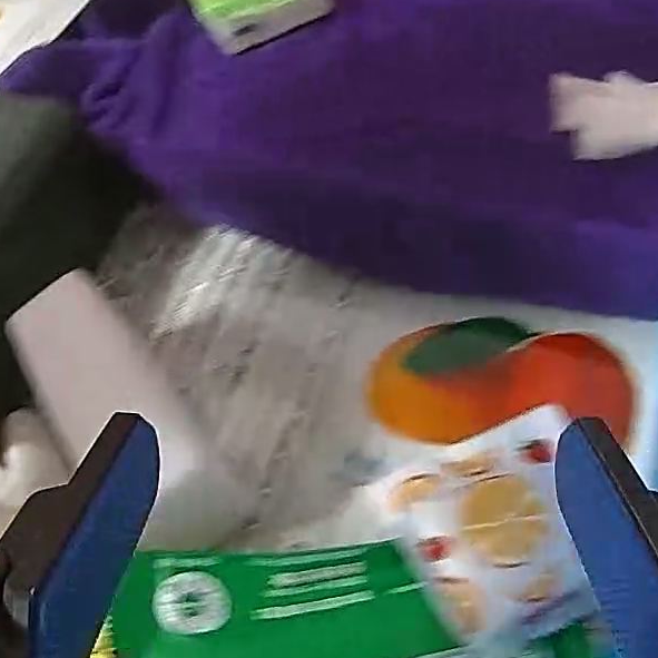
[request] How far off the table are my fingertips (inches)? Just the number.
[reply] 2.8
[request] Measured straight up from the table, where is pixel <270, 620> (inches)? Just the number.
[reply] 1.2
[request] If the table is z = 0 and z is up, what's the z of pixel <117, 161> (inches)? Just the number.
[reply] 1.2
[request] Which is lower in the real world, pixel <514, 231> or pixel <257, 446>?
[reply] pixel <257, 446>
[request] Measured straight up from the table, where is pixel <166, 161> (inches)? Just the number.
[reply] 1.3
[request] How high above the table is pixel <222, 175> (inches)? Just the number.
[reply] 1.3
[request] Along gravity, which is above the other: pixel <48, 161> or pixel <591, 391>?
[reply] pixel <48, 161>
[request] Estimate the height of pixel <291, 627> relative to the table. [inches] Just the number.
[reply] 1.1
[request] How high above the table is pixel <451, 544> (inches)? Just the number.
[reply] 0.7
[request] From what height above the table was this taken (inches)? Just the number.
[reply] 7.8
